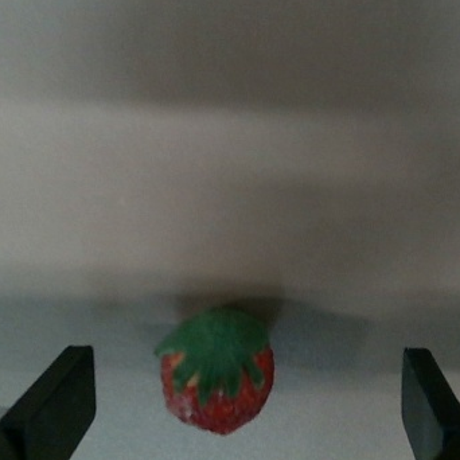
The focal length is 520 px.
distance gripper fingertips→the green leafy cap at [215, 382], in centimeters?
=> approximately 3 cm
